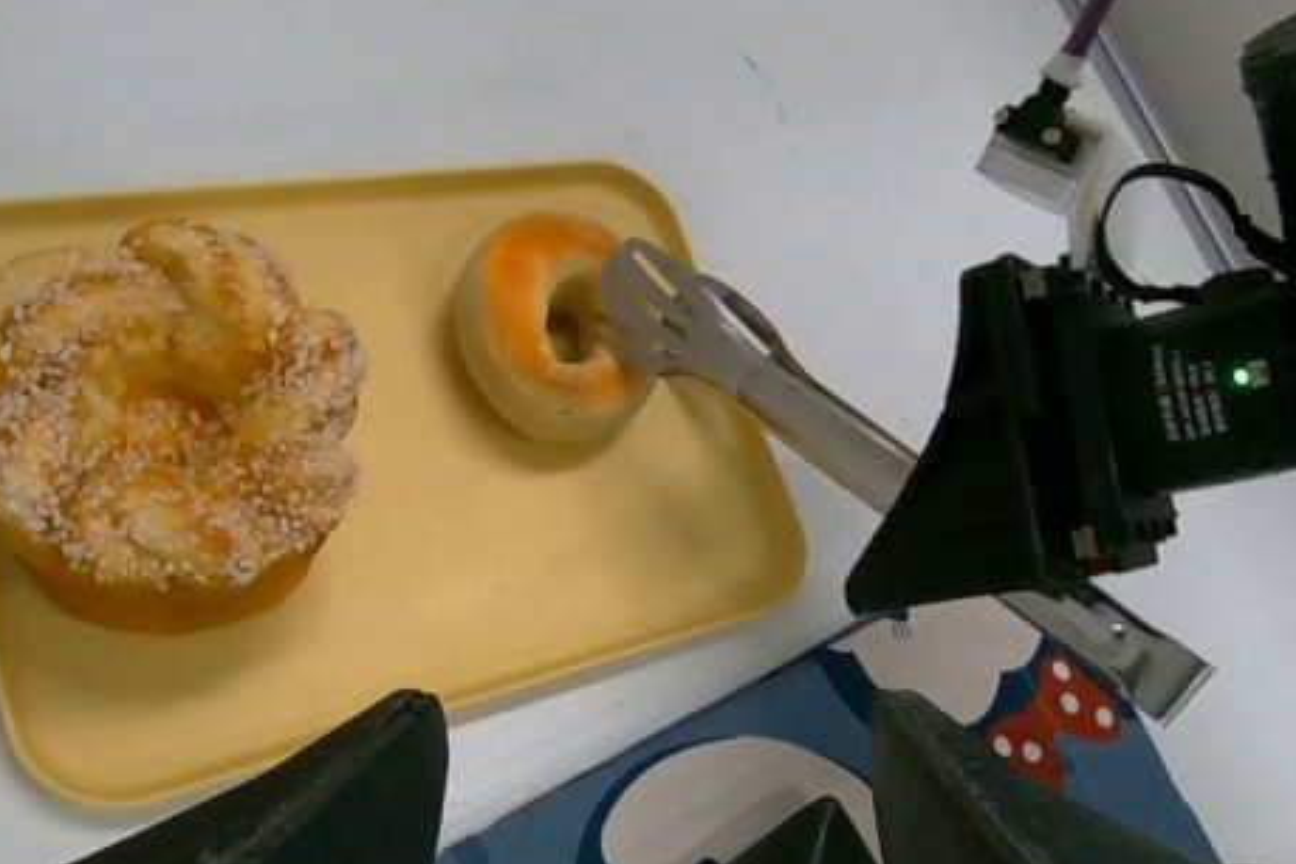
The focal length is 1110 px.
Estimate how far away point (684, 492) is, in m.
0.474
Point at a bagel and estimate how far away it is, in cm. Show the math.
Location: (162, 405)
Endpoints: (159, 221), (159, 631)
Apparent size = 631 − 221 = 410 px
Real size ≈ 12.7 cm
Depth = focal length × real size ÷ apparent size = 1110 × 12.7 ÷ 410 = 34.4 cm
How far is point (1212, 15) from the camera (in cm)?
69.9
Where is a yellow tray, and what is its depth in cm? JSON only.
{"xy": [501, 563], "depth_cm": 42.9}
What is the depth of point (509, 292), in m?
0.424
